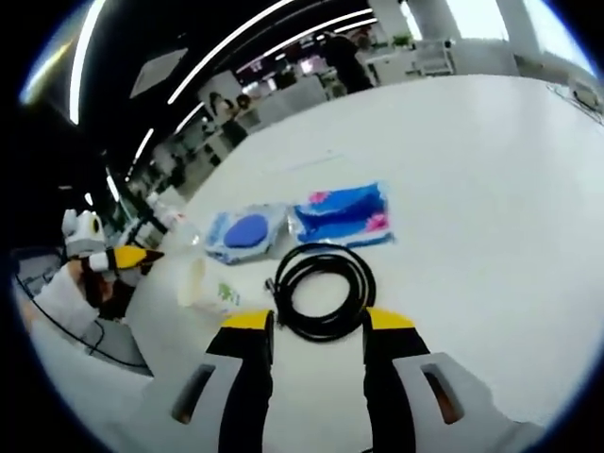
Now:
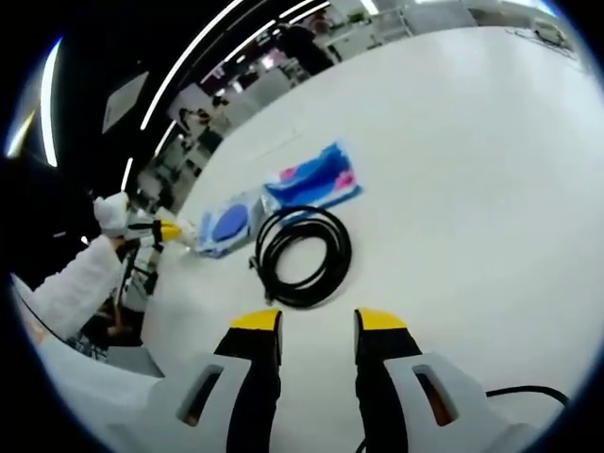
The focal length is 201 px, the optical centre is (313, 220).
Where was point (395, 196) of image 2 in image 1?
[423, 253]
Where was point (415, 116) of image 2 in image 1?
[454, 169]
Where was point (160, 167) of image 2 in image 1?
[178, 144]
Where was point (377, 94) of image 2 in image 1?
[417, 133]
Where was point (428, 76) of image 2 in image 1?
[470, 126]
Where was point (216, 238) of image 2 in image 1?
[229, 243]
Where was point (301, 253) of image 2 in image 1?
[321, 287]
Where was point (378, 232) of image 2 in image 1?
[402, 285]
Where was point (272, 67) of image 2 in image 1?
[310, 72]
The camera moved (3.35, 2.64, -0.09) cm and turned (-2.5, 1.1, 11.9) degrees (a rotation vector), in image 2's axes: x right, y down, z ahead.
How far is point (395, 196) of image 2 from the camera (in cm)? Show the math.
Same point in image 1: (423, 253)
Lens distortion: too large to triangulate
Depth ≈ 19.5 cm
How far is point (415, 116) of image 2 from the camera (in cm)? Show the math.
Same point in image 1: (454, 169)
Lens distortion: too large to triangulate
Depth ≈ 24.1 cm
